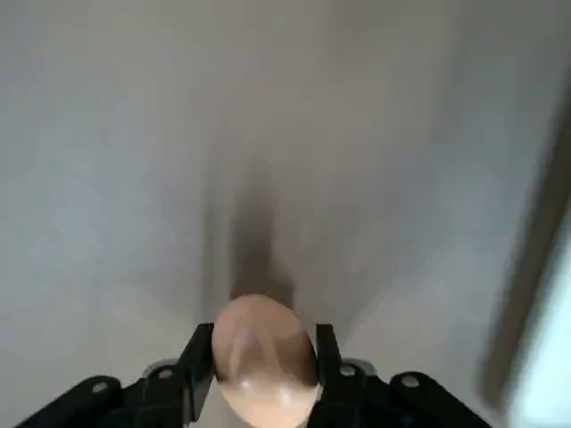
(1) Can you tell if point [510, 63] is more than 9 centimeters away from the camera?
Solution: Yep.
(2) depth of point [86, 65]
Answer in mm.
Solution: 140 millimeters.
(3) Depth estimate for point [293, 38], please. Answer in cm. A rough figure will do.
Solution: 14 centimeters.
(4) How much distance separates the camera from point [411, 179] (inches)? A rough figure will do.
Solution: 6 inches.
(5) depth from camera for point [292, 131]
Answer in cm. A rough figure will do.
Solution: 15 centimeters.
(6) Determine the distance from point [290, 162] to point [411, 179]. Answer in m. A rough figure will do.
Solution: 0.06 meters.
